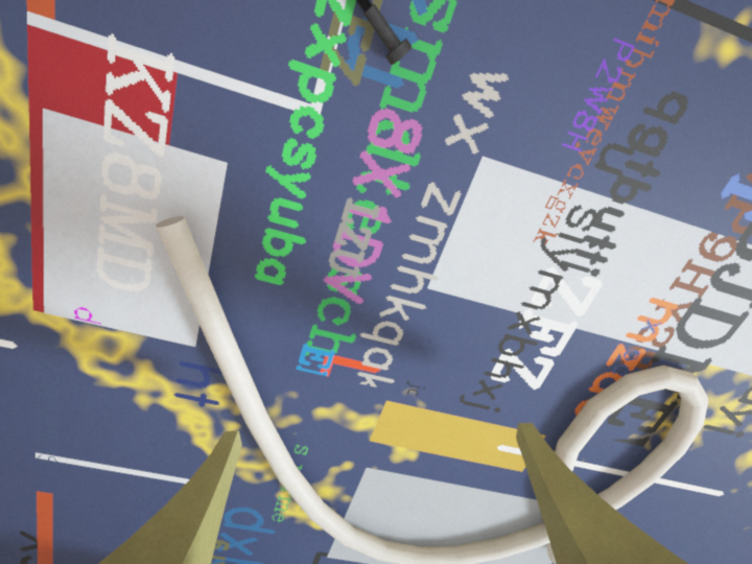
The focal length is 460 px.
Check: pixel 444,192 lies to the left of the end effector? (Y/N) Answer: N.
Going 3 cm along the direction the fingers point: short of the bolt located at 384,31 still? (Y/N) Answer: N.
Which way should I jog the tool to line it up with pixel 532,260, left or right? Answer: Right.
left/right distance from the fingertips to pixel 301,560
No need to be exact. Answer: 3 cm to the left.
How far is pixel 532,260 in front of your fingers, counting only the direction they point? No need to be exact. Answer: 2 cm.
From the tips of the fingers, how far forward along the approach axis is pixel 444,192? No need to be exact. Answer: 2 cm.
